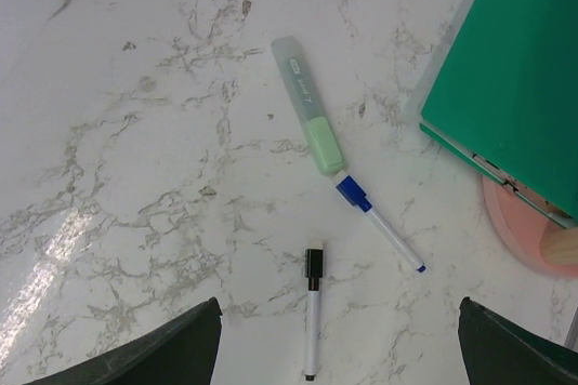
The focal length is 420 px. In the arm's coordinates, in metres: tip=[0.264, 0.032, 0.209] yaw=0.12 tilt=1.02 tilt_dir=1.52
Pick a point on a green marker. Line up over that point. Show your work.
Green marker: at (286, 48)
Going straight down, the gripper lands at: (275, 310)
Error right in the image ≈ 0.004 m
Error up in the image ≈ 0.218 m
Image right, in the arm's axes = (cos(yaw), sin(yaw)) = (cos(0.12), sin(0.12)) = (0.993, 0.120)
Image up, in the arm's axes = (-sin(yaw), cos(yaw)) = (-0.120, 0.993)
Move = error right · image right + error up · image up = 0.004 · (0.993, 0.120) + 0.218 · (-0.120, 0.993) = (-0.022, 0.217) m
New position = tip + move = (0.264, 0.032) + (-0.022, 0.217) = (0.242, 0.249) m
Distance to move = √((-0.022)² + 0.217²) = 0.218 m
Lined up before moving (within 0.02 m)? 0.218 ≥ 0.02, so no
